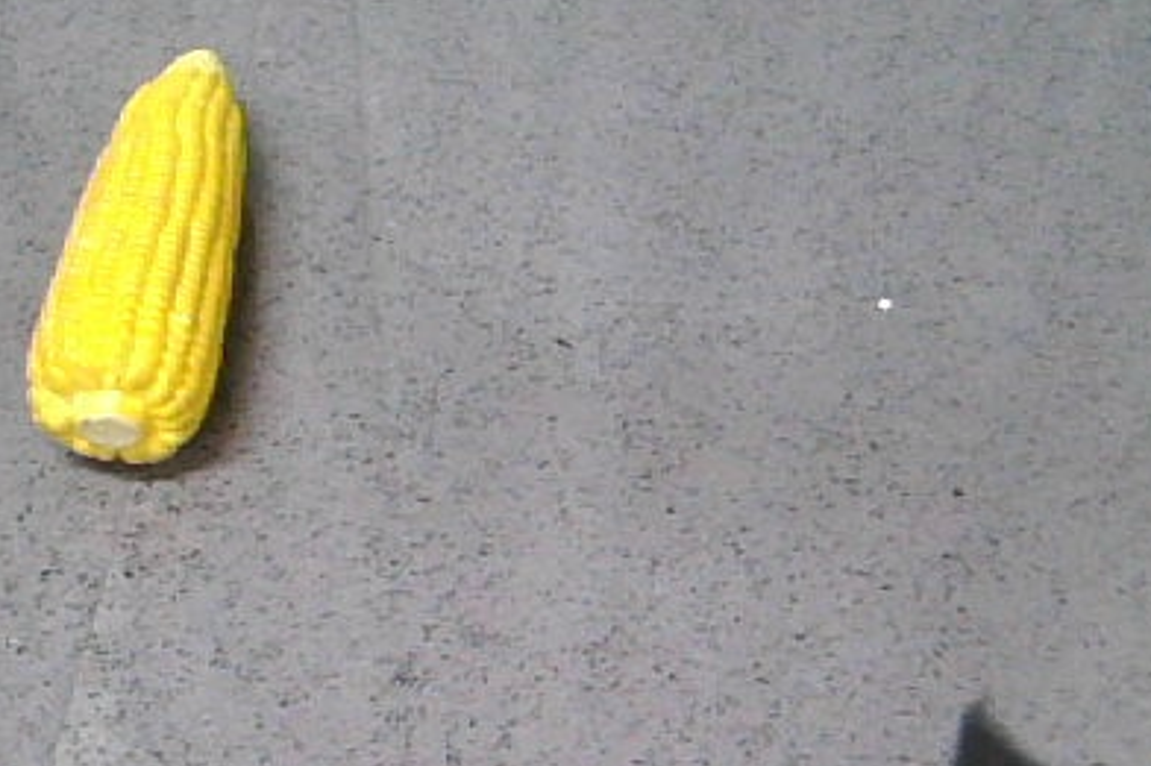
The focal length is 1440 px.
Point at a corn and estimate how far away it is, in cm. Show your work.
Position in the image: (130, 324)
Edges: (70, 234), (230, 273)
Size in pixels = sqrt((230 - 70)^2 + (273 - 234)^2) = 165 px
Physical size ≈ 4.6 cm
Depth = focal length * physical size / size in pixels = 1440 * 4.6 / 165 = 40.1 cm
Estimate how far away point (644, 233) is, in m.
0.494
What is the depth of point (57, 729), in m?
0.361
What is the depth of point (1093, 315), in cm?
46.8
